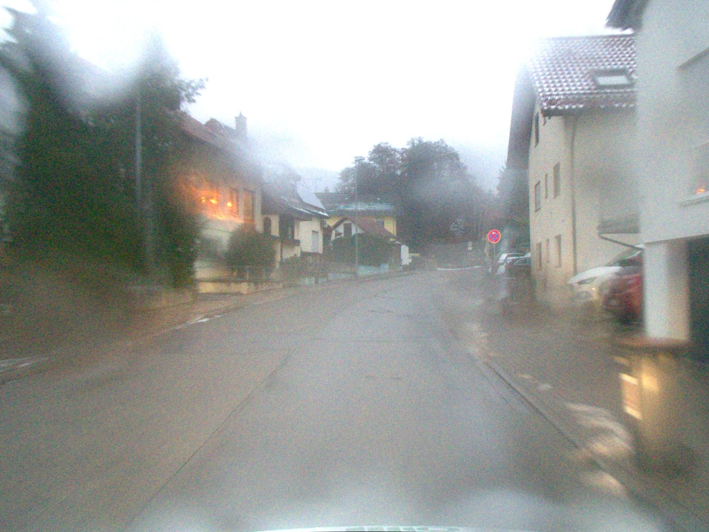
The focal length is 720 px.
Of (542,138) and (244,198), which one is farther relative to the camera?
(244,198)

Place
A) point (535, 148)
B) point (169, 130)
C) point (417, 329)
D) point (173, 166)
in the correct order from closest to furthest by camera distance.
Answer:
1. point (417, 329)
2. point (169, 130)
3. point (173, 166)
4. point (535, 148)

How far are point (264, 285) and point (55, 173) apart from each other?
48.6 ft

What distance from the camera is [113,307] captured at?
1865 centimetres

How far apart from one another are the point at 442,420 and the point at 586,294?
12.8 meters

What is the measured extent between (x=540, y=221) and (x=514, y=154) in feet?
14.6

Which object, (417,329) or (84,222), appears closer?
(417,329)

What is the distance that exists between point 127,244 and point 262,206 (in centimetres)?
1938

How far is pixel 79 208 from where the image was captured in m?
19.3

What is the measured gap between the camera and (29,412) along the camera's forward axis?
24.9ft

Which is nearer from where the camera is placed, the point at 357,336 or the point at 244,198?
the point at 357,336

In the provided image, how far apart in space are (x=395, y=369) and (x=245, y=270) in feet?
76.3

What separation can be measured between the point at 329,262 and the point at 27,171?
3283cm

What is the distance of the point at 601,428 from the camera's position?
6.75 m

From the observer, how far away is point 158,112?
20587 millimetres

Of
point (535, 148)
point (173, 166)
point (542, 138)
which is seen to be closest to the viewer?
point (173, 166)

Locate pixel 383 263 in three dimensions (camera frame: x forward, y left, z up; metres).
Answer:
(60.37, -2.44, 0.25)

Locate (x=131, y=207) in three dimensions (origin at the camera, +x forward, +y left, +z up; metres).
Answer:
(20.46, 6.33, 1.59)

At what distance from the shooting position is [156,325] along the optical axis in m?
16.5

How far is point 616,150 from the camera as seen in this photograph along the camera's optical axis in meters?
24.8

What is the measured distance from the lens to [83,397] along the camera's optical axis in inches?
327

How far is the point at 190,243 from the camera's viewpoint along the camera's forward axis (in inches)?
912

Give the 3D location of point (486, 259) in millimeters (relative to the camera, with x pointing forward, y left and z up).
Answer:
(33961, -6305, 310)
